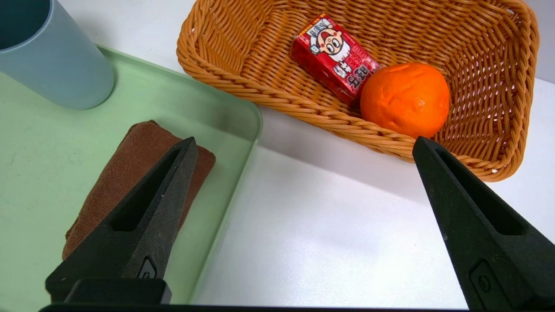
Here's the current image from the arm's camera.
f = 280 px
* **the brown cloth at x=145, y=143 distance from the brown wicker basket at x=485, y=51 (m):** 0.343
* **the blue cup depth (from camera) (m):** 0.208
